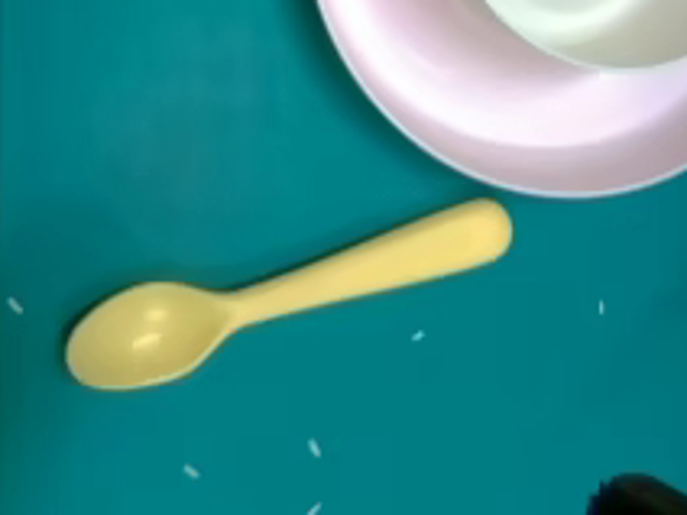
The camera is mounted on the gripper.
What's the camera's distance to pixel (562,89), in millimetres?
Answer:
The distance from the camera to pixel (562,89) is 400 mm.
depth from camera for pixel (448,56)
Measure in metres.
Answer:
The distance from the camera to pixel (448,56) is 0.384 m.
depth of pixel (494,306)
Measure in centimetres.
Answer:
The z-distance from the camera to pixel (494,306) is 40.1 cm.
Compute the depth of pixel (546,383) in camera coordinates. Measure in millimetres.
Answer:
From the viewpoint of this photo, pixel (546,383) is 410 mm away.
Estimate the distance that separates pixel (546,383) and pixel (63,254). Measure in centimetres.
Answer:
distance from pixel (546,383) to pixel (63,254) is roughly 17.9 cm
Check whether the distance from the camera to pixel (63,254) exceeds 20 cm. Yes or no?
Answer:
yes
